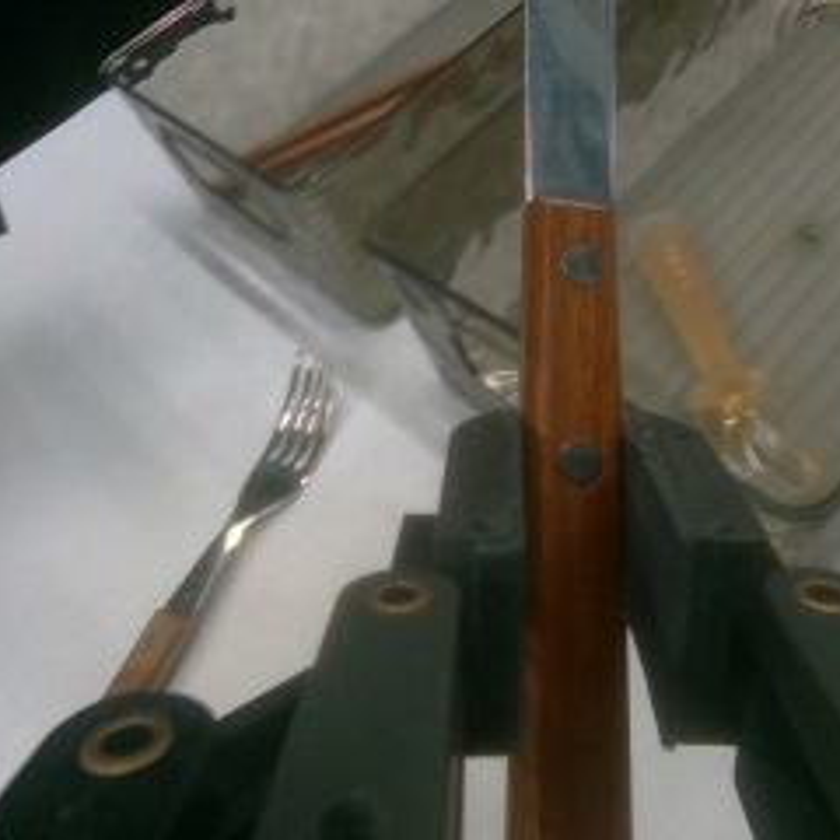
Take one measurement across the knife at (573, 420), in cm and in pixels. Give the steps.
Physical size ≈ 1.2 cm
Edges: (523, 420), (621, 420)
Apparent size = 621 - 523 = 98 px
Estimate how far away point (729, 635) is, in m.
0.070
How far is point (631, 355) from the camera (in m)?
0.272
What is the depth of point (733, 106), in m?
0.327
